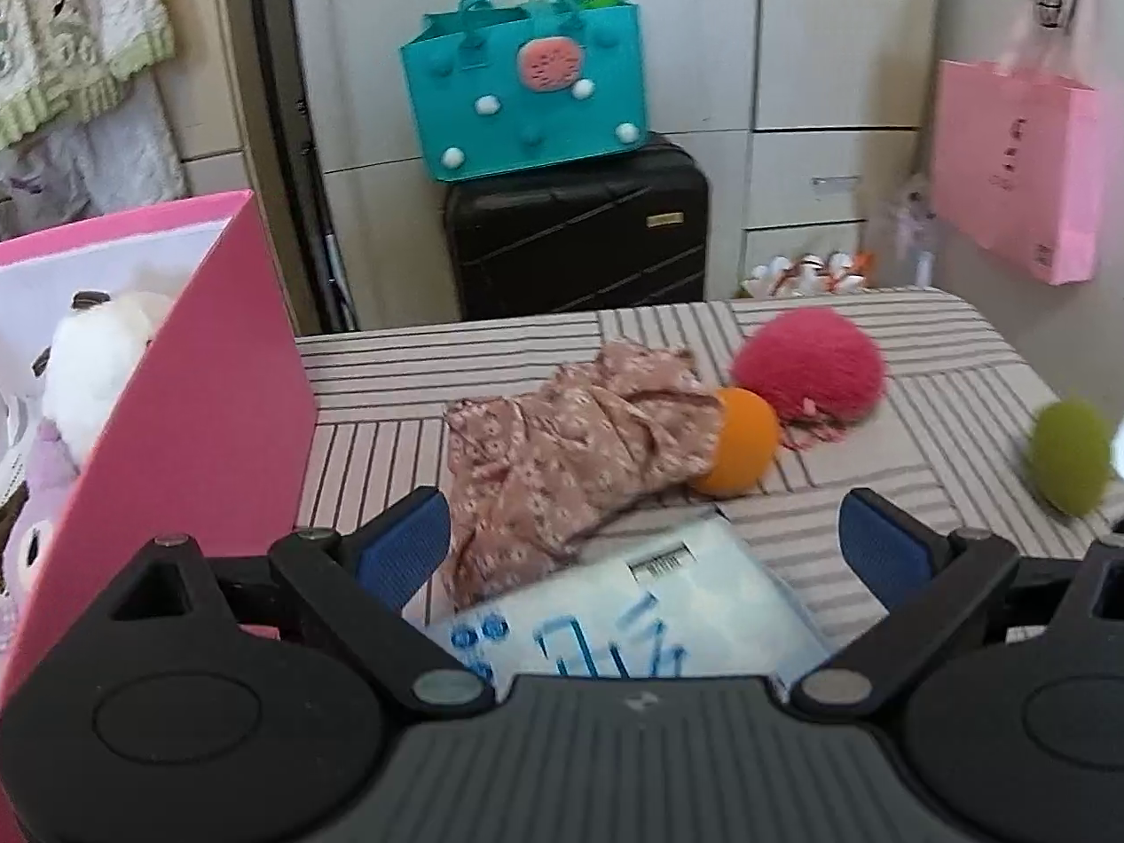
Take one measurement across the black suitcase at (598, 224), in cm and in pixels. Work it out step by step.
Real size ≈ 35.2 cm
Edges: (446, 237), (707, 215)
Size in pixels = sqrt((707 - 446)^2 + (237 - 215)^2) = 262 px
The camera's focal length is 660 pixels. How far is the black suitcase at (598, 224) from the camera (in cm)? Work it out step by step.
Distance from the camera = focal length * real size / size in pixels = 660 * 35.2 / 262 = 88.7 cm
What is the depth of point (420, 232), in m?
1.04
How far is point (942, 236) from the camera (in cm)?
109.7
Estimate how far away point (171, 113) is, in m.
0.90
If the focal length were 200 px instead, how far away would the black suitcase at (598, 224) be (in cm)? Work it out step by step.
Distance from the camera = focal length * real size / size in pixels = 200 * 35.2 / 262 = 26.9 cm
